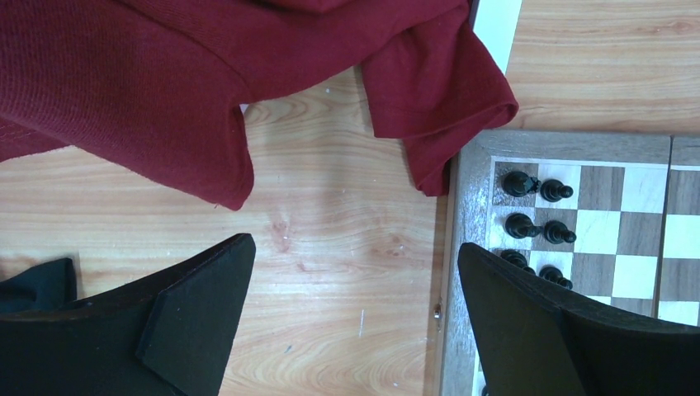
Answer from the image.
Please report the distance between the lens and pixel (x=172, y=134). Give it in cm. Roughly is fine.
11 cm
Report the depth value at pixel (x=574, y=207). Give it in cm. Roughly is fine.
25 cm
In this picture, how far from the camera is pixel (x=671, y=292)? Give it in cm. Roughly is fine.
25 cm
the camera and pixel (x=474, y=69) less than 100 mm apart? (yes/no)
No
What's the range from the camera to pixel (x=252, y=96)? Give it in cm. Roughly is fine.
14 cm
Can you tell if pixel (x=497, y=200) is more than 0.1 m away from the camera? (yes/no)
Yes
